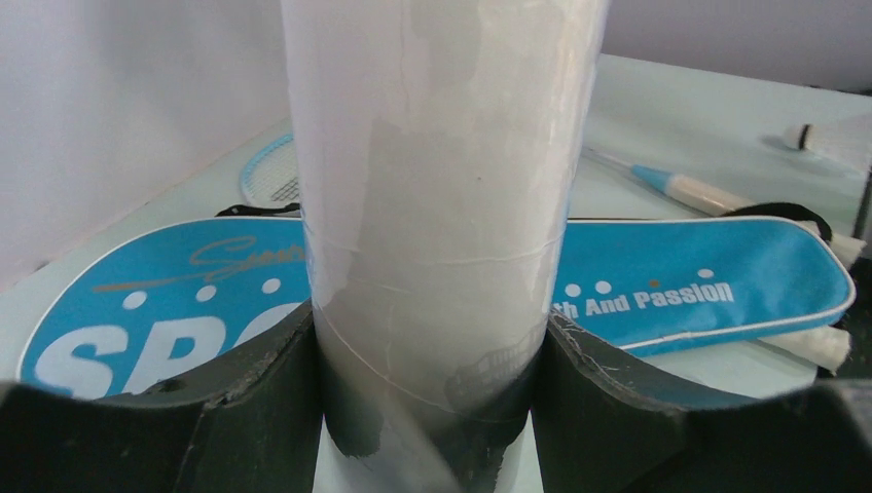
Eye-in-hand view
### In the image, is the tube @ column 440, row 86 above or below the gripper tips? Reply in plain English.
The tube @ column 440, row 86 appears above the gripper tips in the image.

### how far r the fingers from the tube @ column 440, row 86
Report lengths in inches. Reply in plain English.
The fingertips are 3.6 inches from the tube @ column 440, row 86.

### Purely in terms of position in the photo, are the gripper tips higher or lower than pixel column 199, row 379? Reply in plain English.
In the photo, the gripper tips appear higher than pixel column 199, row 379.

